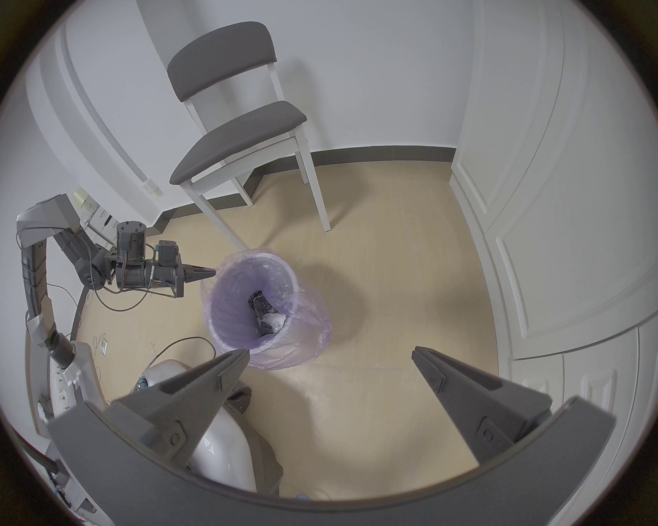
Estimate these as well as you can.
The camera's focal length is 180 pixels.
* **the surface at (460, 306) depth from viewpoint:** 19 in
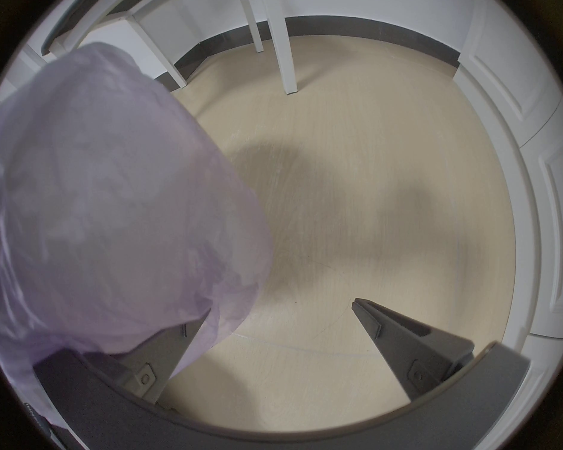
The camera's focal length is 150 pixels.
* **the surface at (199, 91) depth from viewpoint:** 15 in
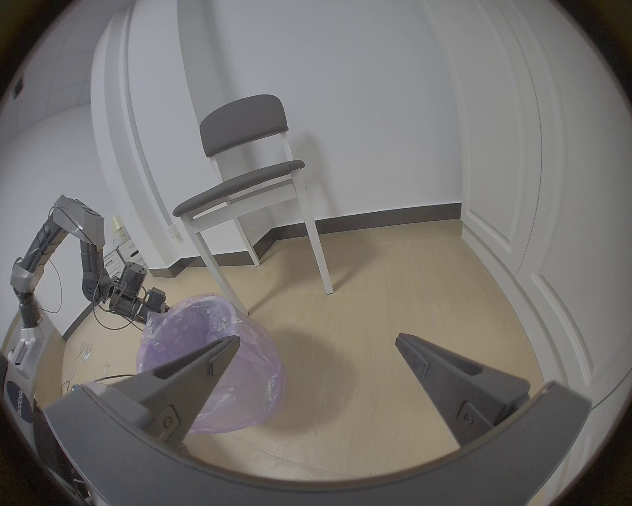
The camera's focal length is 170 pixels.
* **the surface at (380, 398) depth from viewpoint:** 11 in
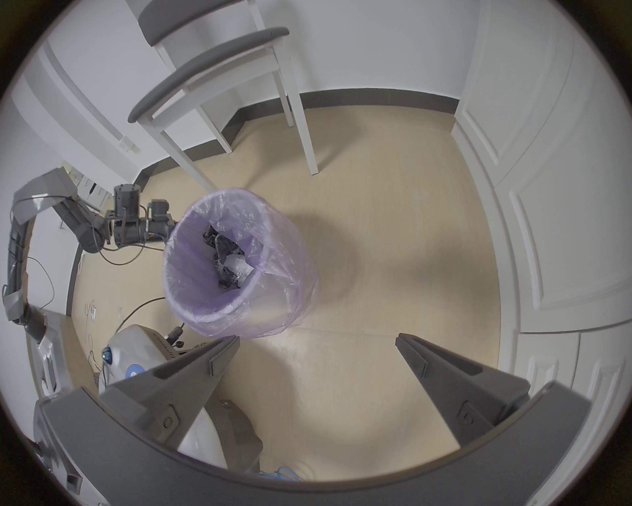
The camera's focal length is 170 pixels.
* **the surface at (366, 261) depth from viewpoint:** 17 in
